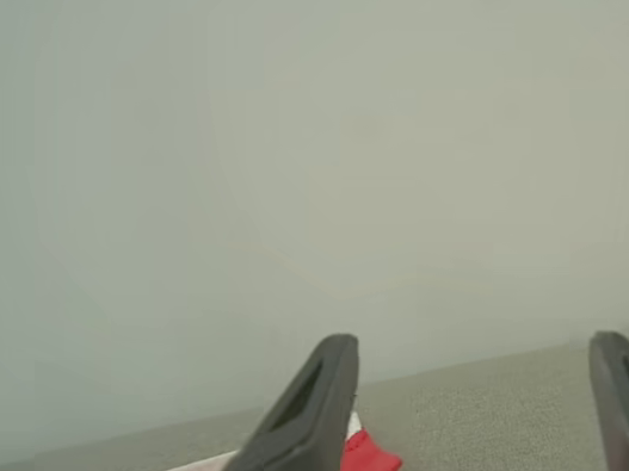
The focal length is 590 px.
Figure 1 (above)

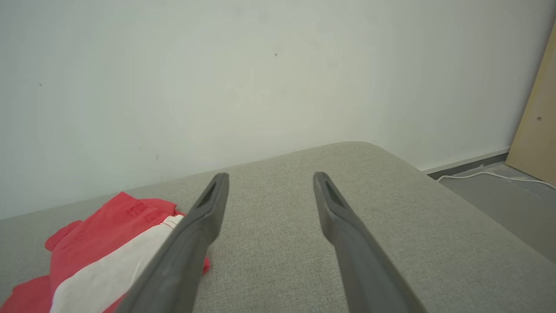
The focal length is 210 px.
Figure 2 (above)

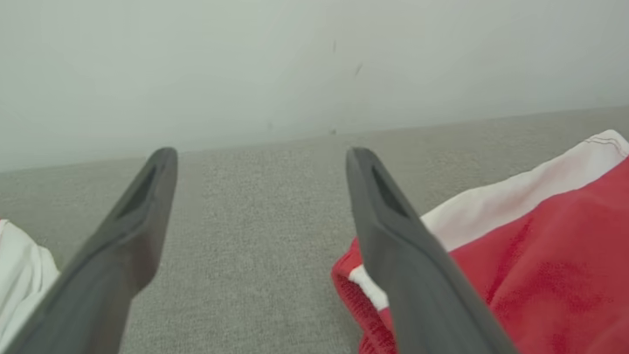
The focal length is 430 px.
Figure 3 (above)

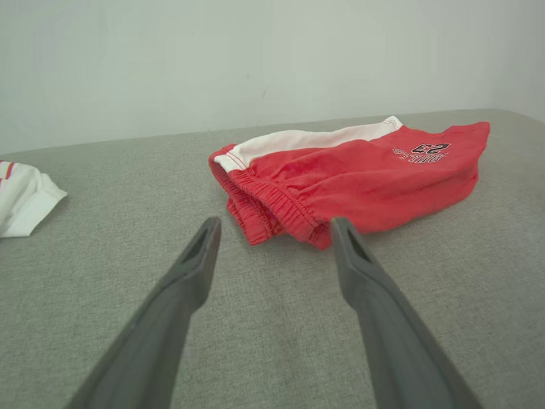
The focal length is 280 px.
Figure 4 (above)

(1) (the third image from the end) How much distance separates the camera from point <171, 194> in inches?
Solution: 14.9 inches
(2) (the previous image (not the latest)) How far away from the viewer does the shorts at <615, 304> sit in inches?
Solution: 8.2 inches
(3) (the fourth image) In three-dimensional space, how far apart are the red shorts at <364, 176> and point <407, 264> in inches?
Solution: 2.9 inches
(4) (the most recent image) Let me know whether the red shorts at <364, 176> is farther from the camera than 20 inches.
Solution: nope
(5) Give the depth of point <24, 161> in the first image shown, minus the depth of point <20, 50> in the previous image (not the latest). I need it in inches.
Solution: 8.3 inches
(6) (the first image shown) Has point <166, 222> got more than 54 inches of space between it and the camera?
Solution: nope
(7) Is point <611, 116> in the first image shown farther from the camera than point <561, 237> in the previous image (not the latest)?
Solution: yep
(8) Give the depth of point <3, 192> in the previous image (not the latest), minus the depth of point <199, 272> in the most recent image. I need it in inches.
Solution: 9.8 inches
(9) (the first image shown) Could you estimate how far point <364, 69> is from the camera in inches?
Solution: 21.7 inches
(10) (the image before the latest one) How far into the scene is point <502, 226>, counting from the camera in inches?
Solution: 9.7 inches
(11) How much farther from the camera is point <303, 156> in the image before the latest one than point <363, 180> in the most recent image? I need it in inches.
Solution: 6.2 inches
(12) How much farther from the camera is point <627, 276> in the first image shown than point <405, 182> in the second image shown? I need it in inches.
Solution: 8.6 inches
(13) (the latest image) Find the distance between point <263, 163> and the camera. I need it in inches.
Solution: 8.7 inches
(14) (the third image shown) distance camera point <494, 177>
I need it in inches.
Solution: 13.4 inches
